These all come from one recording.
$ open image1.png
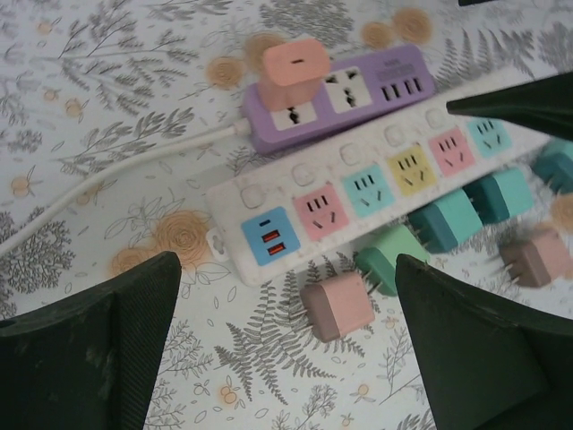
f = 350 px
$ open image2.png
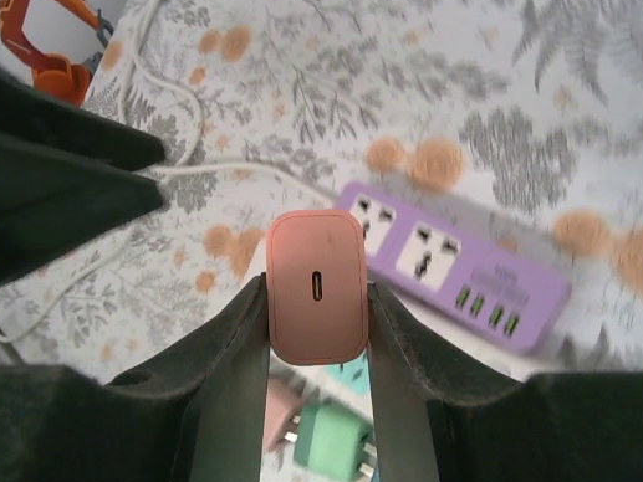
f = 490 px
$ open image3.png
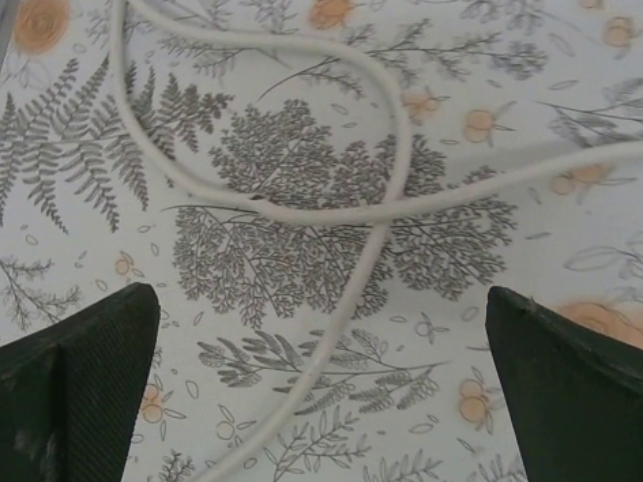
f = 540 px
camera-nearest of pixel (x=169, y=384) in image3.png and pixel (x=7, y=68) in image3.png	pixel (x=169, y=384) in image3.png
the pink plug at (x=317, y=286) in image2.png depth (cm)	13
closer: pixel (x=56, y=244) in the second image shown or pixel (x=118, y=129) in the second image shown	pixel (x=56, y=244) in the second image shown
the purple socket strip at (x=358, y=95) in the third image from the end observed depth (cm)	28
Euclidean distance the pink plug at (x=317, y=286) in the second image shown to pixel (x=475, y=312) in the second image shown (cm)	18
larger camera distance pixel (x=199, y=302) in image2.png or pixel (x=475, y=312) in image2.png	pixel (x=199, y=302) in image2.png
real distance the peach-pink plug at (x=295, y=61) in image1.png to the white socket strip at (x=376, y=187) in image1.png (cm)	11
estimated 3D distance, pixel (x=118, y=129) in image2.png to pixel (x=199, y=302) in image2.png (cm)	22
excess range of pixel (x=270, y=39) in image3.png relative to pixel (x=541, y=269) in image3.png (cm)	4
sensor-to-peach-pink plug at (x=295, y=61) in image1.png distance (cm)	23
